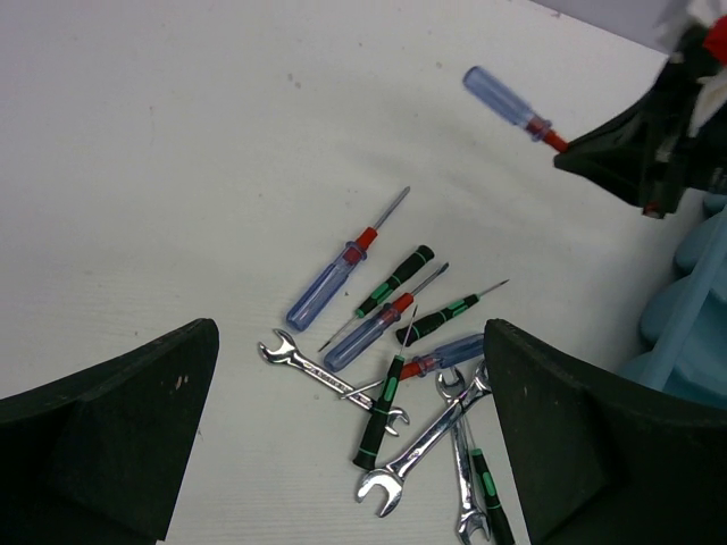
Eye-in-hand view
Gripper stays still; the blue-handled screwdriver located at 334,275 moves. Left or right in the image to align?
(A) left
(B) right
B
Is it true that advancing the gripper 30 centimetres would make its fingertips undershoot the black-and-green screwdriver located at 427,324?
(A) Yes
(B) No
B
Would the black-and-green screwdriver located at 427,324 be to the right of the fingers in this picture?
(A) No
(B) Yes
B
